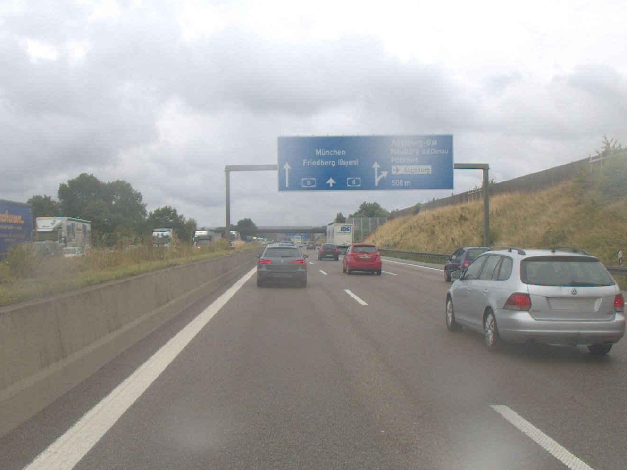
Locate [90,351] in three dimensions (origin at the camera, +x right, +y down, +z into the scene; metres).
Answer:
(-2.54, 1.27, 8.62)

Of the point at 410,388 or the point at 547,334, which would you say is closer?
the point at 410,388

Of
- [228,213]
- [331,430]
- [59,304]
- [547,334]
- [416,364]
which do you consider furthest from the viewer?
[228,213]

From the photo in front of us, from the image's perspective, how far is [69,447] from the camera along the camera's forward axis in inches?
223

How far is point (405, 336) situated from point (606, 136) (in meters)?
66.7

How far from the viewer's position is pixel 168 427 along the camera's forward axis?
6.39 m

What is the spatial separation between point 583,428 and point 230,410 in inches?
122

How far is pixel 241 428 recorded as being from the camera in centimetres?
631

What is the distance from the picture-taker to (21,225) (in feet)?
145

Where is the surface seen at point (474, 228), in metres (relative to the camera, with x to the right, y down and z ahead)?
(16.51, -0.59, 78.24)

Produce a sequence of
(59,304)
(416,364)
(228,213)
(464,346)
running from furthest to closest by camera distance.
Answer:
(228,213) → (464,346) → (416,364) → (59,304)

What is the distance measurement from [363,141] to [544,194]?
17952 millimetres

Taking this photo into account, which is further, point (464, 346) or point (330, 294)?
point (330, 294)

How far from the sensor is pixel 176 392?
7.82 m

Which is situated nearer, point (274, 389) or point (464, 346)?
point (274, 389)

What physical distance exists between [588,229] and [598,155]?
59.8ft

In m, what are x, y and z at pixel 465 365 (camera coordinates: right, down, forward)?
(1.93, 1.58, 9.70)

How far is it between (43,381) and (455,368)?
16.3 feet

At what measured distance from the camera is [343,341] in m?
12.0

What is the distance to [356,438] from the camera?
20.1ft

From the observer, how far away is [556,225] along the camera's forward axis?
53.8 m

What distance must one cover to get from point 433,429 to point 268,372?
9.82 feet

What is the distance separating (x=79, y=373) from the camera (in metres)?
8.00
